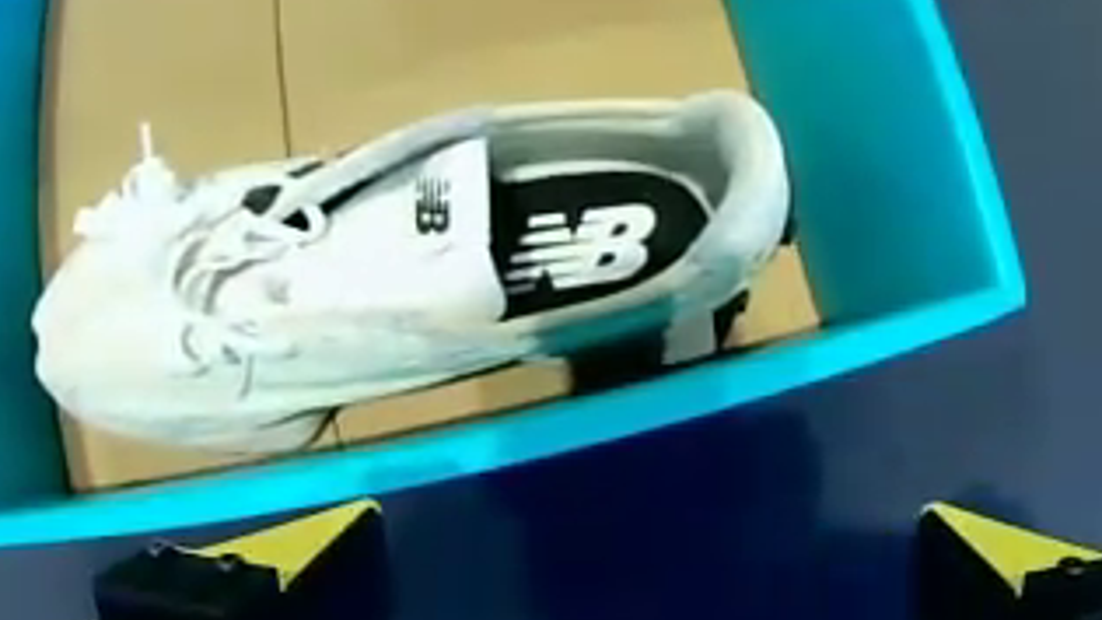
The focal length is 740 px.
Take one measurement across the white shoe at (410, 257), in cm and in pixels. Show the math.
True size ≈ 7.6 cm
Endpoints: (401, 130), (420, 392)
Size in the image = √((420 − 401)² + (392 − 130)²) = 263 px
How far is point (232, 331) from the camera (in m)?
0.195
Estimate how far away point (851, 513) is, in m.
0.307
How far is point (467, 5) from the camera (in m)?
0.318
